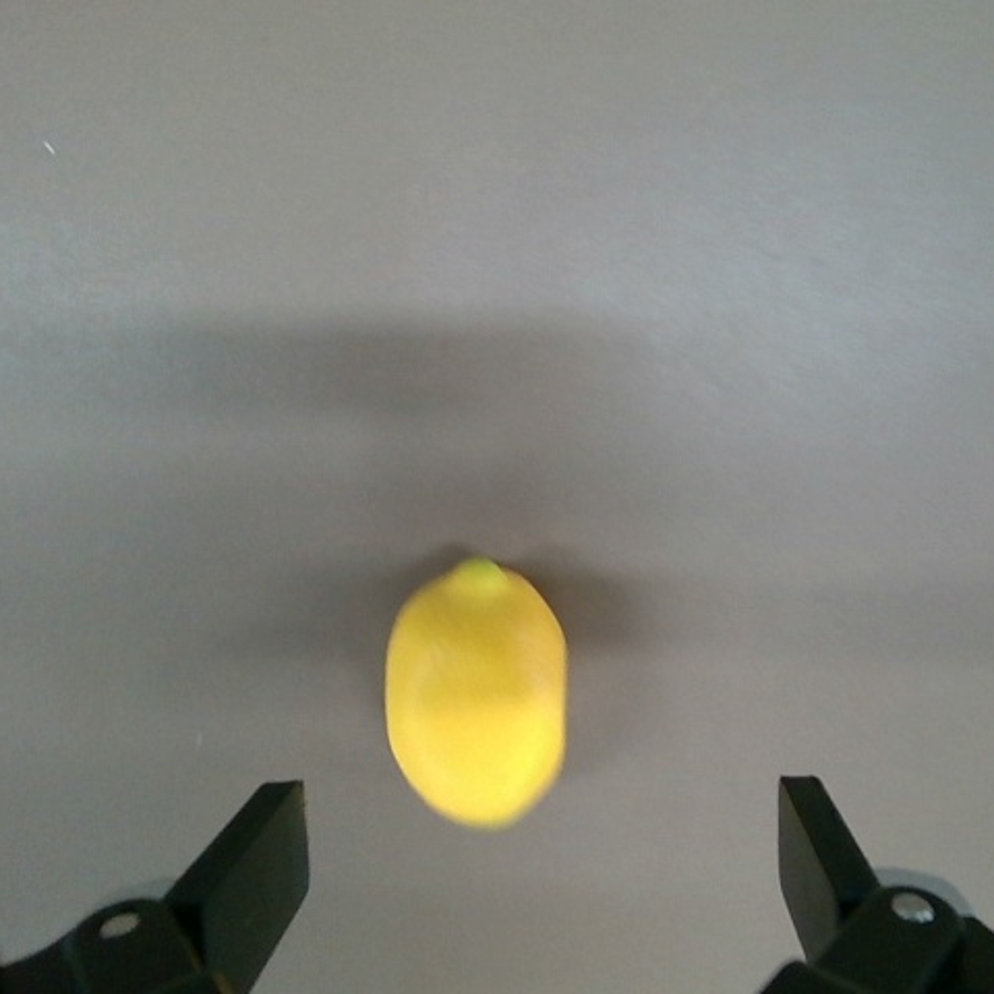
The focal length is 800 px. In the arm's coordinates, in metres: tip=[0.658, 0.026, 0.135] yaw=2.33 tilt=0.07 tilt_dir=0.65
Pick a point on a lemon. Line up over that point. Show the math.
Lemon: pixel (477, 647)
Going straight down, the gripper lands at: (565, 594)
Error right in the image ≈ -0.025 m
Error up in the image ≈ -0.001 m
Image right, in the arm's axes = (cos(yaw), sin(yaw)) = (cos(2.33), sin(2.33)) = (-0.688, 0.725)
Image up, in the arm's axes = (-sin(yaw), cos(yaw)) = (-0.725, -0.688)
Move = error right × image right + error up × image up = -0.025 × (-0.688, 0.725) + (-0.001) × (-0.725, -0.688) = (0.018, -0.017) m
New position = tip + move = (0.658, 0.026) + (0.018, -0.017) = (0.676, 0.009) m
Distance to move = √(0.018² + (-0.017)²) = 0.025 m
Already lined up (within 0.02 m)? 0.025 ≥ 0.02, so no
